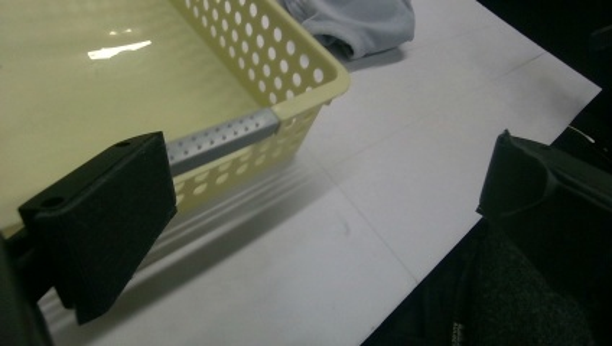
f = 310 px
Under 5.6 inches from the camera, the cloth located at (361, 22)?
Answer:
no
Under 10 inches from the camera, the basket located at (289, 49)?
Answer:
yes
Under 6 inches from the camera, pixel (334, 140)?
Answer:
no
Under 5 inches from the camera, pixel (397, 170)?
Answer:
no
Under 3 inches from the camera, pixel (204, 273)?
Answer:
no
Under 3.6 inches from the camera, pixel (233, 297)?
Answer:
no
